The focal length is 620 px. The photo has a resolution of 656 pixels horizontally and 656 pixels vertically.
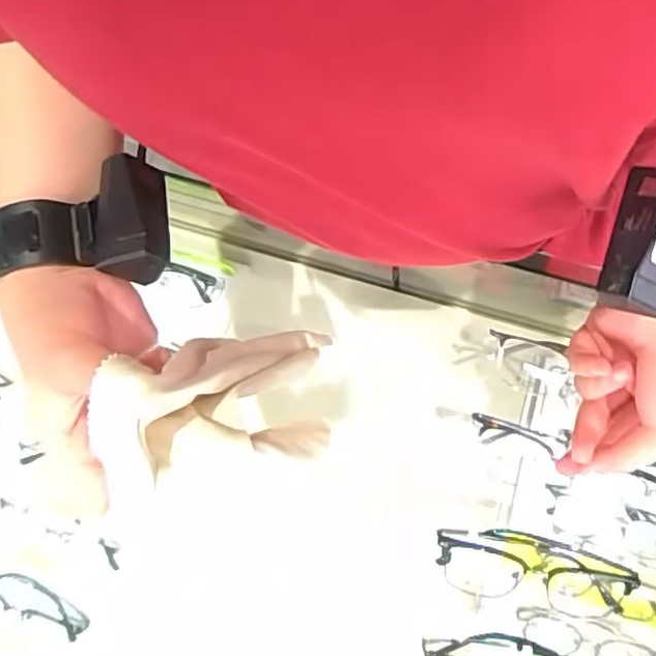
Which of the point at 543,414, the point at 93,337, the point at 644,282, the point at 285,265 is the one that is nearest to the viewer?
the point at 644,282

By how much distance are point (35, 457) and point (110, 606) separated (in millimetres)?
174

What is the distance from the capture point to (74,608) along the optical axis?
70.0cm

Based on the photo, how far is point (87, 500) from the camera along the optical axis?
28.21 inches

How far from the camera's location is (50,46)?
194 mm

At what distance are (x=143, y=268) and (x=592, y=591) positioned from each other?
53.2 centimetres

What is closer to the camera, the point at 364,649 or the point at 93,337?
the point at 93,337

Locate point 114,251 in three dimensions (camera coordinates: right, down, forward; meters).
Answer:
(-0.107, -0.041, 0.326)

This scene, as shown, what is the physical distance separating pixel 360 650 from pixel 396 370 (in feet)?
0.913

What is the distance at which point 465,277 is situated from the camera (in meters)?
0.695

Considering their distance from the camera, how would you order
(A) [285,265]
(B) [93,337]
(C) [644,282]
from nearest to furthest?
1. (C) [644,282]
2. (B) [93,337]
3. (A) [285,265]

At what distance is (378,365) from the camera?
71.2 cm

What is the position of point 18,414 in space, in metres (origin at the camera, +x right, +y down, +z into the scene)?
(-0.333, 0.086, 0.738)

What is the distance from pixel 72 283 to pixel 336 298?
41.9cm

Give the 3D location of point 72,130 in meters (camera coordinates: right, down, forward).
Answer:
(-0.141, -0.112, 0.348)

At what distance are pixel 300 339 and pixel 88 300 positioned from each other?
15.5 cm

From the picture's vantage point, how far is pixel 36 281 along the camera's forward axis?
0.332 m

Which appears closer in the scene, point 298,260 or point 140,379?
point 140,379

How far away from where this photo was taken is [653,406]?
0.313 metres

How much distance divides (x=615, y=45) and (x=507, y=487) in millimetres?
591

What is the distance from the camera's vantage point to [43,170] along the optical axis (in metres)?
0.344

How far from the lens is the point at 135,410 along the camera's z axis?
27.7 cm

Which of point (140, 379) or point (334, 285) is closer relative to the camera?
point (140, 379)
